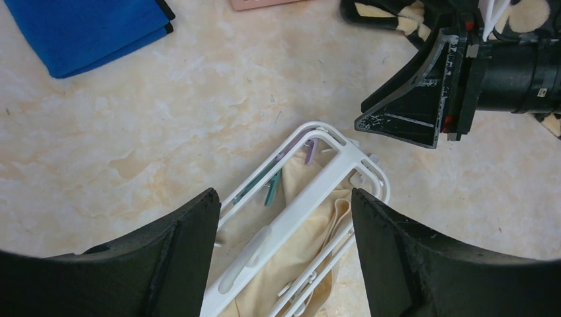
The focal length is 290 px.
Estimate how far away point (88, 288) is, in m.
0.053
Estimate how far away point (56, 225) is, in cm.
29.5
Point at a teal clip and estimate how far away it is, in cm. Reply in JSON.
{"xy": [273, 183], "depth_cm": 34.0}
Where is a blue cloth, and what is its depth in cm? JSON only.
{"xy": [81, 32], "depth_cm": 31.6}
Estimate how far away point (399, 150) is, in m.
0.404
